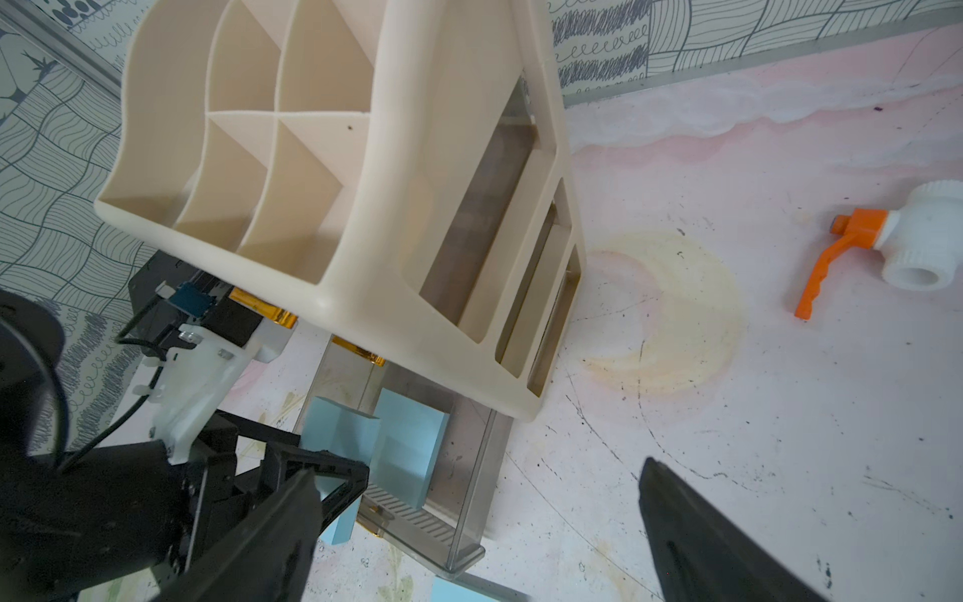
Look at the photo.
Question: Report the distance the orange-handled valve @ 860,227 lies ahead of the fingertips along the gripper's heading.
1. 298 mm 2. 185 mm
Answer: 2.

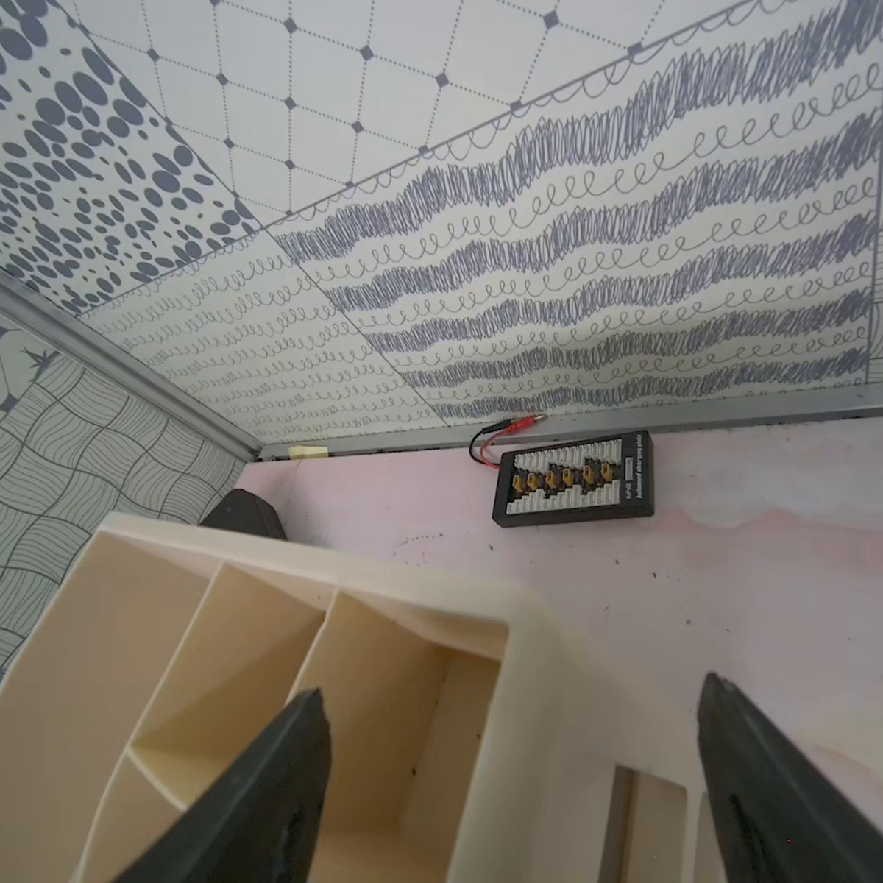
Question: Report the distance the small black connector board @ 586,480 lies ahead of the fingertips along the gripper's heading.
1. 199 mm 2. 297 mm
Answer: 2.

